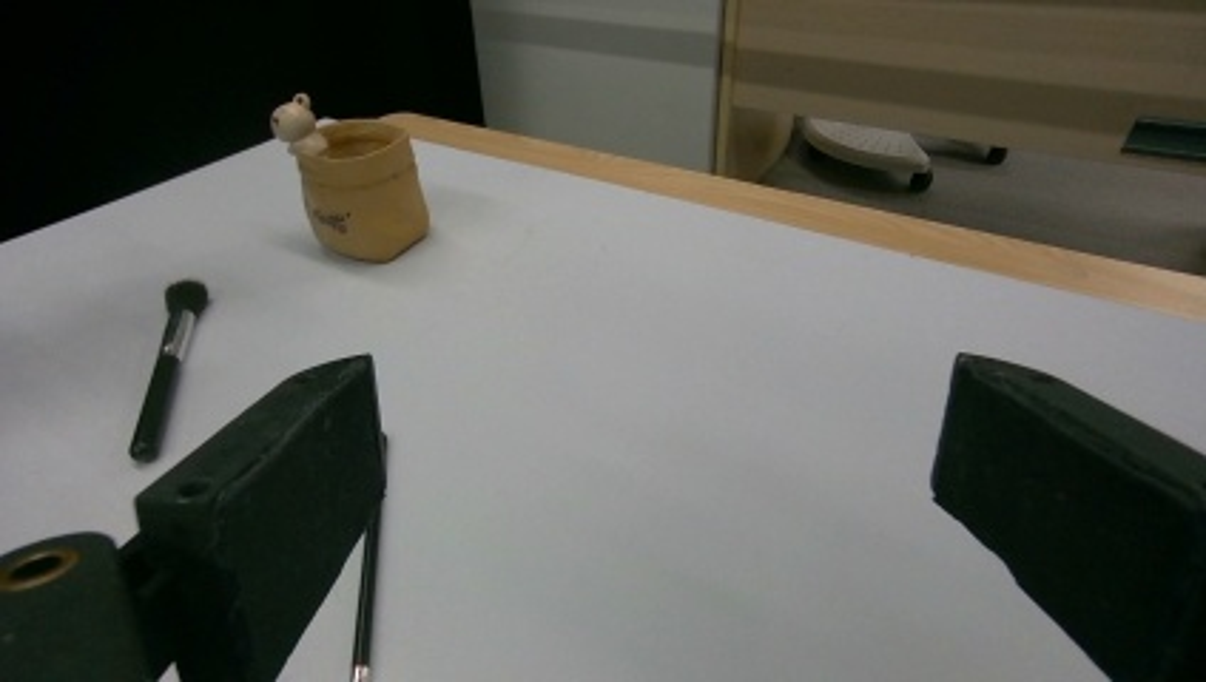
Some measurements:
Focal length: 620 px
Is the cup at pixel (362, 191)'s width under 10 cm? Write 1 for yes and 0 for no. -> 1
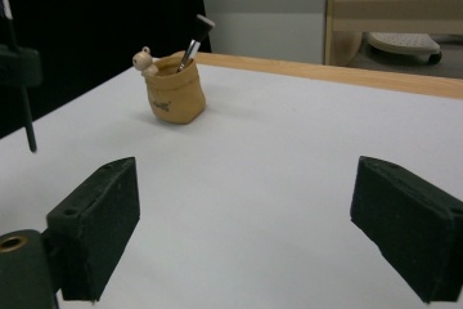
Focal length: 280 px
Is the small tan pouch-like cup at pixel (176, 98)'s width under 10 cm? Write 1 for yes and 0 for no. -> 1
